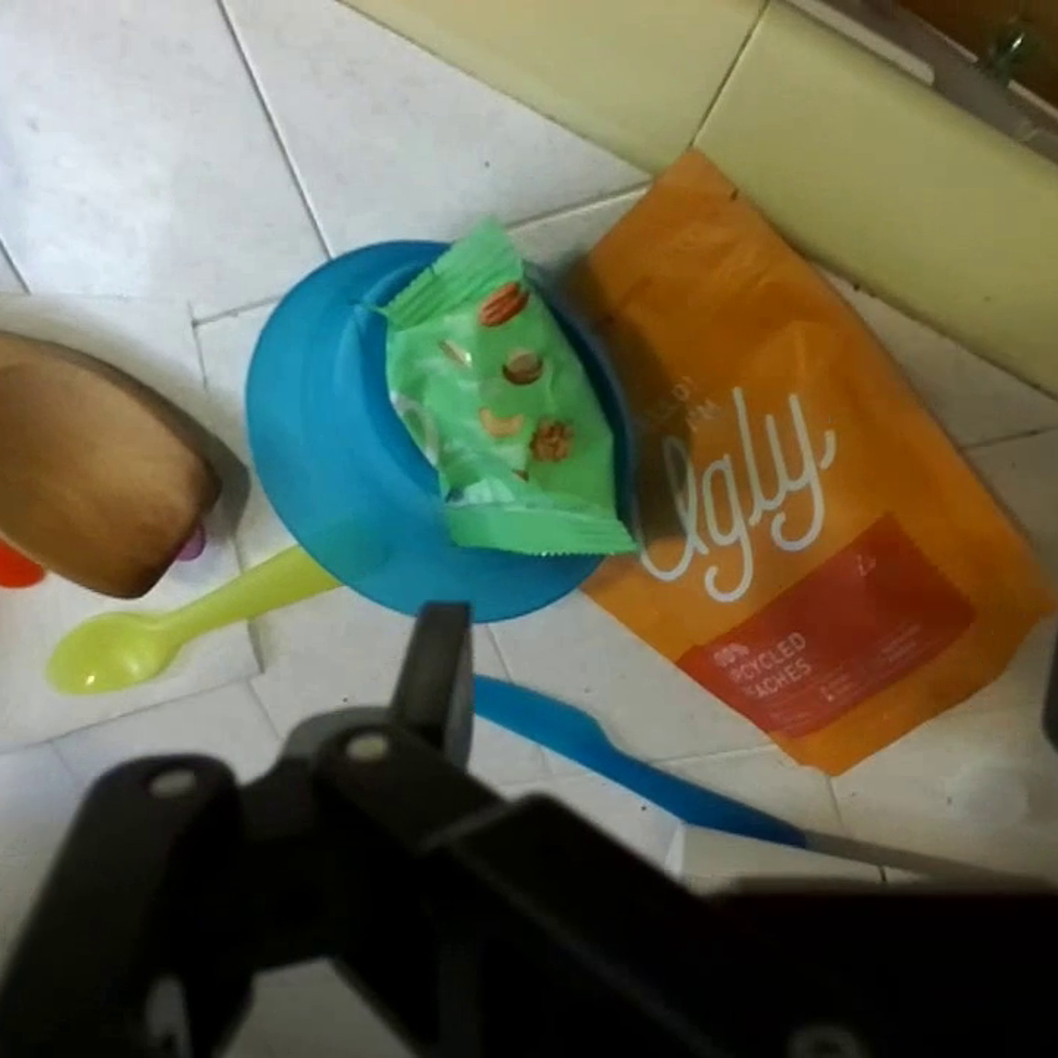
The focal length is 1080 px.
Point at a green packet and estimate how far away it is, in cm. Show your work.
Location: (506, 412)
Opposite edges: (435, 263), (565, 556)
Size in the image = √((565 - 435)² + (556 - 263)²) = 321 px
Real size ≈ 9.4 cm
Distance = focal length · real size / size in the image = 1080 · 9.4 / 321 = 31.6 cm
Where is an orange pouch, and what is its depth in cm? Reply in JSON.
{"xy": [841, 485], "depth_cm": 32.8}
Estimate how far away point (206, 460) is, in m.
0.37
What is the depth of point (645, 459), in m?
0.35
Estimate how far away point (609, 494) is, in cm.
30.3
